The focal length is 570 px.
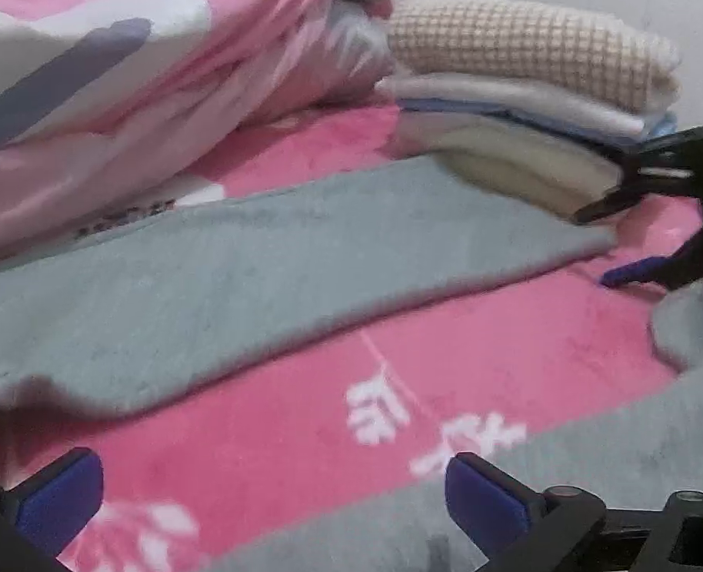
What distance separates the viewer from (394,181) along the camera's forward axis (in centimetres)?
58.3

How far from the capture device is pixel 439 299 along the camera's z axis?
395 mm

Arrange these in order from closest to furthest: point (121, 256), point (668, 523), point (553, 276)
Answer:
point (668, 523), point (121, 256), point (553, 276)

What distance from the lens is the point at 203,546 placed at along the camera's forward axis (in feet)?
0.69

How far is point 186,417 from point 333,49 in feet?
2.07

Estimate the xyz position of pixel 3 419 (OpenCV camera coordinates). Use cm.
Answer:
(-17.4, 6.6, 24.7)

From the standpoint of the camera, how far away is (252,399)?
0.944ft

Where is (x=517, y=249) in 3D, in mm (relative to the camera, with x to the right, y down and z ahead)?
(139, -32, 471)

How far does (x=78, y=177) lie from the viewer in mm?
392

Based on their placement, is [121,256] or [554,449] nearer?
[554,449]

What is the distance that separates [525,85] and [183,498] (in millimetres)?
495

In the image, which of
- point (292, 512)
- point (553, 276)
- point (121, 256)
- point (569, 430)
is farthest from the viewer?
point (553, 276)

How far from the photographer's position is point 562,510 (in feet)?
0.31

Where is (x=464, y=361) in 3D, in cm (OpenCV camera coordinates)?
(6.7, 4.4, 33.6)

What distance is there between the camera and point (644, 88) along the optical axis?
473 mm

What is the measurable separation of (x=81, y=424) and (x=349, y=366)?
0.486ft

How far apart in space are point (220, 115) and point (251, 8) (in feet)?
0.37

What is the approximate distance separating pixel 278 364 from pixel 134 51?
259mm

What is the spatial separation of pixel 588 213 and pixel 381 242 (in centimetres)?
22.3

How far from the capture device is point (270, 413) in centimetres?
28.2

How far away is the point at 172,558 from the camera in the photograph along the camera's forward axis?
7.94 inches

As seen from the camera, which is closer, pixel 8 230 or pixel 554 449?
pixel 554 449
